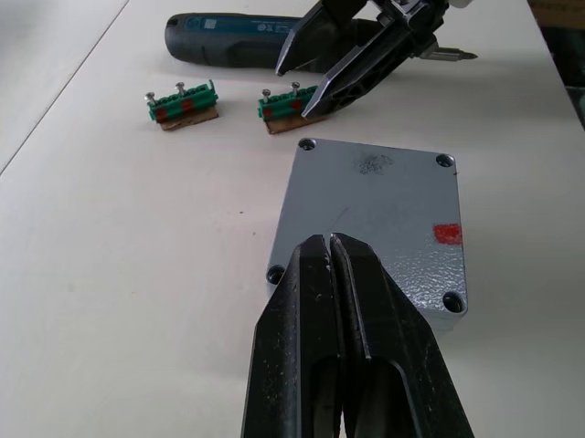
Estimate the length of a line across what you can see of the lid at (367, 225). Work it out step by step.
Actual span ≈ 7.2 cm
Opposite edges: (282, 206), (462, 248)
Span in pixels = sqrt((462 - 282)^2 + (248 - 206)^2) = 185 px
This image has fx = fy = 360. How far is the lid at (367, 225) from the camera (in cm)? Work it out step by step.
Distance = focal length * actual span / span in pixels = 360 * 7.2 / 185 = 14.0 cm
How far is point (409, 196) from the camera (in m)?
0.15
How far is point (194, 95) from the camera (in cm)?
25.2
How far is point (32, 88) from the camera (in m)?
0.29
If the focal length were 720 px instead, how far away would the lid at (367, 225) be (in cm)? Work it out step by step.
Distance = focal length * actual span / span in pixels = 720 * 7.2 / 185 = 28.0 cm
